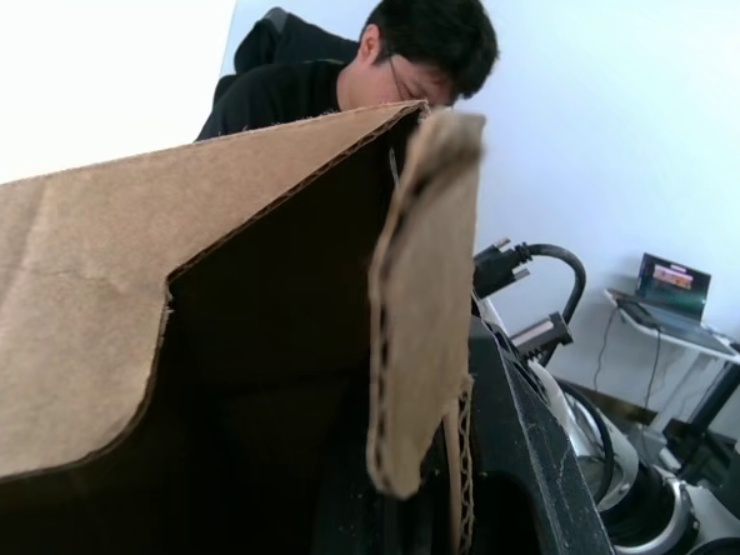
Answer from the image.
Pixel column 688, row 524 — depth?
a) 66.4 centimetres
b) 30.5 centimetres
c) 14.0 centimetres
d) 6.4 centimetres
b) 30.5 centimetres
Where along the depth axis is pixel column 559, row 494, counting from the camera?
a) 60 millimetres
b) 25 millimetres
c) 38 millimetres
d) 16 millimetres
a) 60 millimetres
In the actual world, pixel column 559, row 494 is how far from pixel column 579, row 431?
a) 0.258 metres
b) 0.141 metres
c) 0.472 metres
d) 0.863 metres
a) 0.258 metres
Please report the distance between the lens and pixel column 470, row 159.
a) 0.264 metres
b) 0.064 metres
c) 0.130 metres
b) 0.064 metres
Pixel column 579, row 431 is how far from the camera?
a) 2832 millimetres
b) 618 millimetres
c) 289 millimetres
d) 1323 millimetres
c) 289 millimetres
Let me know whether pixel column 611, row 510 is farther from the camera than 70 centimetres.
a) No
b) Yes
a) No
